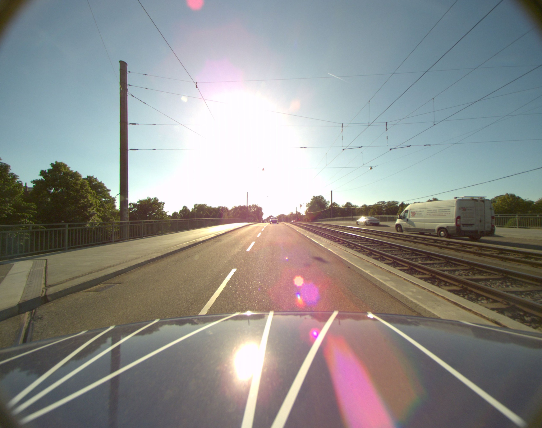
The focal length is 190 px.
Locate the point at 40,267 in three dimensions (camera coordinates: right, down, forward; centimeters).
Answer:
(-758, 167, 622)

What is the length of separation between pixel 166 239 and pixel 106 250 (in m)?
4.17

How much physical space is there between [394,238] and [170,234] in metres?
17.4

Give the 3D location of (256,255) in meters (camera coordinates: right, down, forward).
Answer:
(-0.70, 1.68, 8.24)

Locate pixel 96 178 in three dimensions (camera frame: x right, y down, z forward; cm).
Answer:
(-4578, -981, 4950)

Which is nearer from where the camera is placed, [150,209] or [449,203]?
[449,203]

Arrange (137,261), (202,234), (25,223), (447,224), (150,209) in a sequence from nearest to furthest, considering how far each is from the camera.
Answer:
(137,261), (447,224), (202,234), (25,223), (150,209)

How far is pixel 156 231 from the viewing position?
48.4 feet

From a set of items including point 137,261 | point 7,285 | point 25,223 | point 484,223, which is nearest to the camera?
point 7,285

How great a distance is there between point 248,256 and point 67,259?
273 inches

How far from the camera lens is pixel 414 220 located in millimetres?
14077

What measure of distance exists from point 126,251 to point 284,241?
8.19m

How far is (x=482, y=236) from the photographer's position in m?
9.54

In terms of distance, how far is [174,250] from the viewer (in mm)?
9069

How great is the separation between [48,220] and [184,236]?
1146 inches

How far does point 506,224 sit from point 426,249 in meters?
5.94

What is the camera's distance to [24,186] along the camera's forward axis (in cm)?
2317

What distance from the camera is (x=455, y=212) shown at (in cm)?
1085

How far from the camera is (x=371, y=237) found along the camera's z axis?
36.9 feet

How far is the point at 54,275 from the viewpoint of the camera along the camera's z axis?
5.34 metres

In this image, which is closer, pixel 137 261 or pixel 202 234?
pixel 137 261

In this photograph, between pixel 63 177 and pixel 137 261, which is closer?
pixel 137 261

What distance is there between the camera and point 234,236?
15825 millimetres
